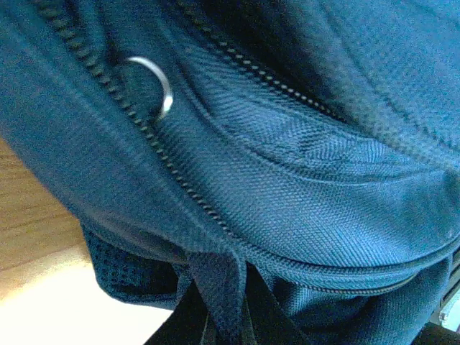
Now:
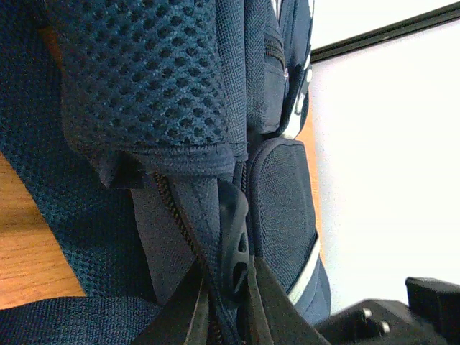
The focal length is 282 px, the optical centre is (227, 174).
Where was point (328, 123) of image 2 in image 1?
out of view
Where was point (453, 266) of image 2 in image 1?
out of view
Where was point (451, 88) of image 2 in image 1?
out of view
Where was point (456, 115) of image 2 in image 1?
out of view
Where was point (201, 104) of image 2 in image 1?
moved
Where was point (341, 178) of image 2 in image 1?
out of view
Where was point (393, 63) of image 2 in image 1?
out of view
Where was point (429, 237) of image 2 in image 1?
out of view
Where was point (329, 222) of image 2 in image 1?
out of view
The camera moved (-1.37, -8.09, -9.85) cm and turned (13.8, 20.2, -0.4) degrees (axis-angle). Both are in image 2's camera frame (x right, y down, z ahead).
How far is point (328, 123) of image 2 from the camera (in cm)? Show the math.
Same point in image 1: out of view, so can't triangulate
Depth by eye ≈ 80.1 cm
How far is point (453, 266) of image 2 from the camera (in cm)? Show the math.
Same point in image 1: out of view, so can't triangulate
Depth by eye ≈ 62.4 cm
